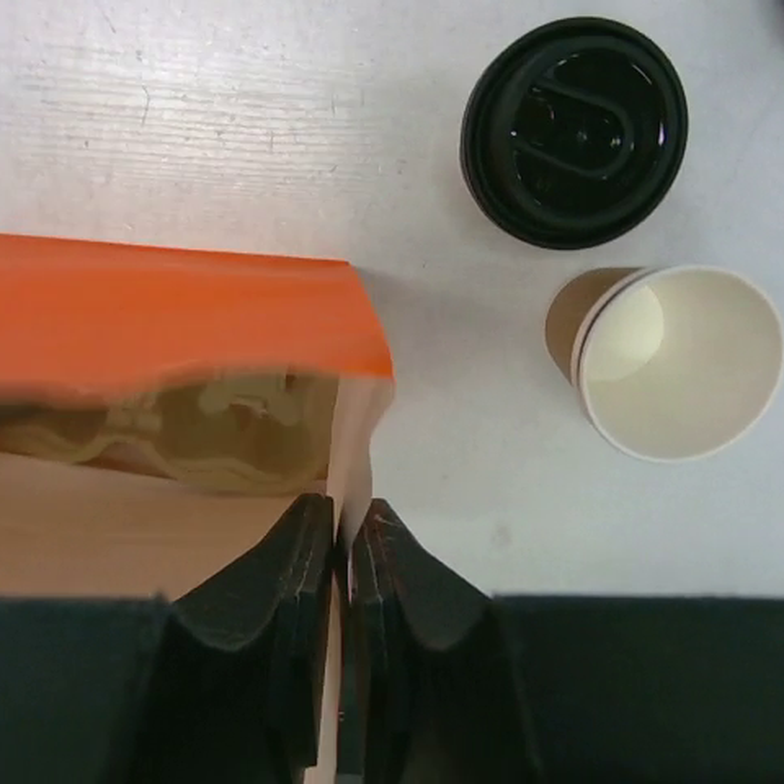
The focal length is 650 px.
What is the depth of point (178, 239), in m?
0.358
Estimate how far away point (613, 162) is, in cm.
24.7
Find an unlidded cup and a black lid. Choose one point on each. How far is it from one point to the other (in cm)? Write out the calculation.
Unlidded cup: pixel (668, 355), depth ≈ 34.5 cm
Black lid: pixel (575, 115), depth ≈ 24.4 cm
Gap across the image ≈ 12.3 cm
Depth gap = 34.5 - 24.4 = 10.1 cm
Distance = sqrt(gap across the image^2 + depth gap^2) = sqrt(12.3^2 + 10.1^2) = 15.9 cm
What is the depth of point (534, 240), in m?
0.268
